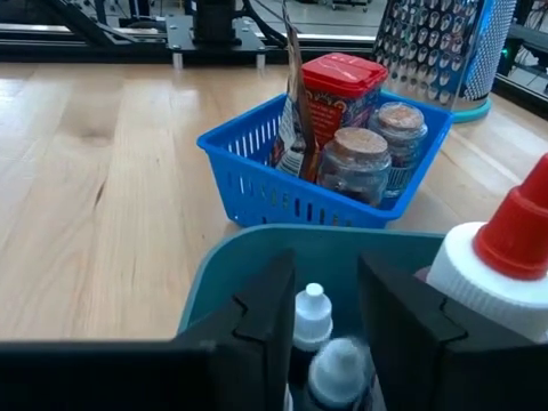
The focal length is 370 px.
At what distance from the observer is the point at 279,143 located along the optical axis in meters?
0.225

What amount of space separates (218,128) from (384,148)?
9.4 cm

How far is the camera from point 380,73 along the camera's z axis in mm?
242

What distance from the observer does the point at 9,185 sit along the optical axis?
0.255 metres

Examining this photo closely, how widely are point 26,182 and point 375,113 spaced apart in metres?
0.242

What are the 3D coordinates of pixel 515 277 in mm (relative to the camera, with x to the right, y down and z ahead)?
(50, 15, 73)

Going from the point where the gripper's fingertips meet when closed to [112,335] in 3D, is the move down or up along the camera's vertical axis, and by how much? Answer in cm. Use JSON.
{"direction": "down", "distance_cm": 4.0}

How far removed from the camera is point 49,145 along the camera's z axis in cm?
30.1

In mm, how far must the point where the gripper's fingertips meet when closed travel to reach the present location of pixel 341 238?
38

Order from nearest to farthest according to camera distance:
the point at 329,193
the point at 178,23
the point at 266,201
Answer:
the point at 329,193
the point at 266,201
the point at 178,23

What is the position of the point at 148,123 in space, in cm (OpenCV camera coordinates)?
(-11.3, -7.4, 34.2)

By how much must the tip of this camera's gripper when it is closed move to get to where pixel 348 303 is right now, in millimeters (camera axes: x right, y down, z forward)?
(16, 24, 51)

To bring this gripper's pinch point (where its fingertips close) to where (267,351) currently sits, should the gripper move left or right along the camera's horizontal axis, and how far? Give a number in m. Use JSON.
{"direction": "left", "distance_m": 0.018}

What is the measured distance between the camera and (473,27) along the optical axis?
1.167 feet

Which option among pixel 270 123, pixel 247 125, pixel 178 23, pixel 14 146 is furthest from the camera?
pixel 178 23

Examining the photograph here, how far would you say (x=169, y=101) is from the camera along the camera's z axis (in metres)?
0.386

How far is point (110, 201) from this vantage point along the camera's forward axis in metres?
0.248

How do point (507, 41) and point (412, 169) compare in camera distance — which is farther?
point (507, 41)

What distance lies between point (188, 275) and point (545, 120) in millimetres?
456

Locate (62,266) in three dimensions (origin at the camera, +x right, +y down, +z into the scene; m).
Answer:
(-0.111, 0.032, 0.201)

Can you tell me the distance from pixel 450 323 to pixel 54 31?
0.583 meters

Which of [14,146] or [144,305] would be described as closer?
[144,305]

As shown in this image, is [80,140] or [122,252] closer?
[122,252]

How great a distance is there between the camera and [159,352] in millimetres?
34

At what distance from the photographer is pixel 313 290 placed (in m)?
0.131

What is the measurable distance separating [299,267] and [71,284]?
12.1 centimetres

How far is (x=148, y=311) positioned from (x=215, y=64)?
0.392m
